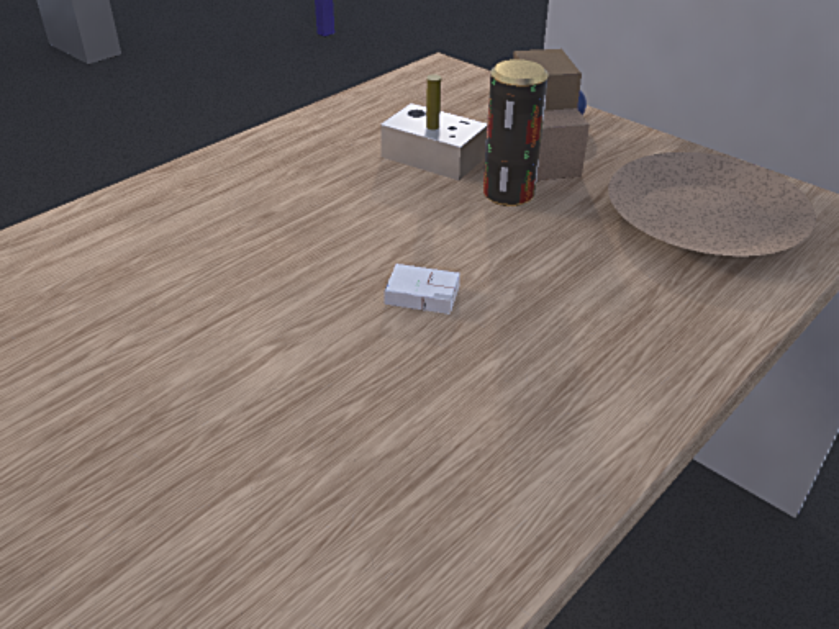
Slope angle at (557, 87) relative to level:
90 deg
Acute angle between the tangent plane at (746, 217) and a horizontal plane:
0 deg
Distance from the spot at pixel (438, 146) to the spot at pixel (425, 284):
22 cm
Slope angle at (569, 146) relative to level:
90 deg
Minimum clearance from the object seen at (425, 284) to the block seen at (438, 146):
18 cm
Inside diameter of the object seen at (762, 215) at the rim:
19 cm
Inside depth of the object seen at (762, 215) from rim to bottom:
2 cm
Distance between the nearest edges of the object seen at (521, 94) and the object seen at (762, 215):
7 cm
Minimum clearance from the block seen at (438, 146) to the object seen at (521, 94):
3 cm
